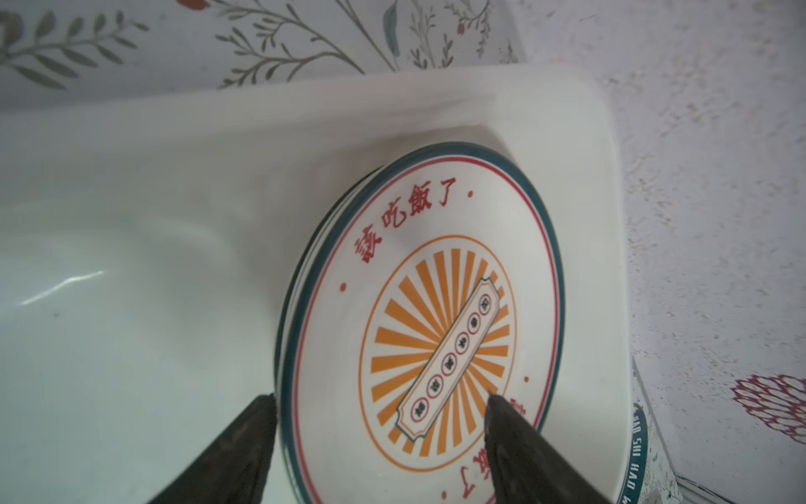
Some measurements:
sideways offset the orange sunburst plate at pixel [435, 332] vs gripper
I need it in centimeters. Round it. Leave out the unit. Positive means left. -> -3
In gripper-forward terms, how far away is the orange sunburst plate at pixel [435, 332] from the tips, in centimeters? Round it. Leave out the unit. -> 5
